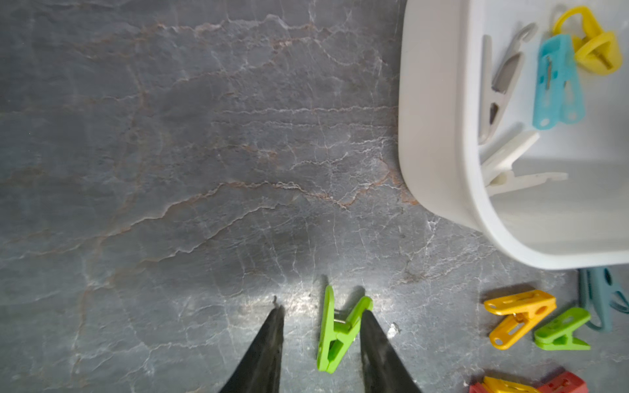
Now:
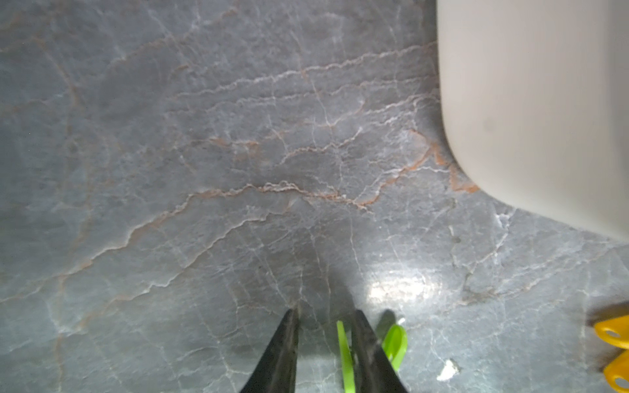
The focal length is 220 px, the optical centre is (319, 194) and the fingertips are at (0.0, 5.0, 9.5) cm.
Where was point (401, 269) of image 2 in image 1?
[365, 253]
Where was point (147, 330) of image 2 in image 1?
[167, 288]
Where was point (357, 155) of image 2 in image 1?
[343, 170]
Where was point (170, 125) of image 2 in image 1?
[214, 131]
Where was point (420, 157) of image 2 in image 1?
[383, 177]
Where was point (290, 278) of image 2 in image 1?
[286, 254]
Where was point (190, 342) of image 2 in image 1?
[201, 299]
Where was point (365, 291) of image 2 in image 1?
[339, 267]
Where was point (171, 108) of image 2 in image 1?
[217, 120]
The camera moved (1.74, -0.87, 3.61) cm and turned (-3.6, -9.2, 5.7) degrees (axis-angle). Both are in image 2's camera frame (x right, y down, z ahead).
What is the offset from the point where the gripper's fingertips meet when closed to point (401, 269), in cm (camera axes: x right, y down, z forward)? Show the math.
In image 1: (365, 253)
Lens distortion: small
With the camera's turn undone = (365, 253) rotated by (3.6, 9.2, -5.7) degrees = (408, 234)
Shift in y = 234 - 269 = -35 px
Pixels from centre = 234 - 194 = 40 px
Depth = (focal length * move down - pixels from centre * move ahead) / shift = (220 * (-0.87) - 40 * 3.61) / (-35) = (-191.4 - 144.4) / (-35) = -335.8 / (-35) = 9.6 cm
Right of the camera: about 3.6 cm
Down from the camera: about 3.0 cm
Offset = (right, down, depth) - fingertips = (3.6, 3.0, 9.6) - (0.0, 5.0, 9.5) = (3.6, -2.0, 0.1) cm
Between the fingers? maybe
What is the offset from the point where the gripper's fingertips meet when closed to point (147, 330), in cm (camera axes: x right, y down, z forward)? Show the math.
In image 1: (167, 288)
Lens distortion: small
With the camera's turn undone = (167, 288) rotated by (3.6, 9.2, -5.7) degrees = (225, 276)
Shift in x = 225 - 147 = 78 px
Pixels from centre = 225 - 319 = -94 px
Depth = (focal length * move right - pixels from centre * move ahead) / shift = (220 * 1.74 - (-94) * 3.61) / 78 = (382.8 - (-339.34)) / 78 = 722.14 / 78 = 9.3 cm
Right of the camera: about -7.3 cm
Down from the camera: about 5.4 cm
Offset = (right, down, depth) - fingertips = (-7.3, 5.4, 9.3) - (0.0, 5.0, 9.5) = (-7.3, 0.4, -0.2) cm
Between the fingers? no
